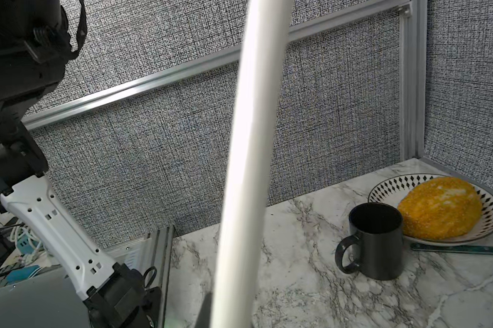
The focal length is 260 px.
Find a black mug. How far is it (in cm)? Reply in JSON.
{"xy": [376, 220], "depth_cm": 46.7}
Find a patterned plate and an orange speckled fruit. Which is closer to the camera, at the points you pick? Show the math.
Patterned plate: at (388, 193), depth ≈ 59.7 cm
Orange speckled fruit: at (440, 207), depth ≈ 45.5 cm
Depths: 45.5 < 59.7
Answer: orange speckled fruit
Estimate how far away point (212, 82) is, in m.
0.646
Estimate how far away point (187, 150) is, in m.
0.700
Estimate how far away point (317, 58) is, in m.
0.654
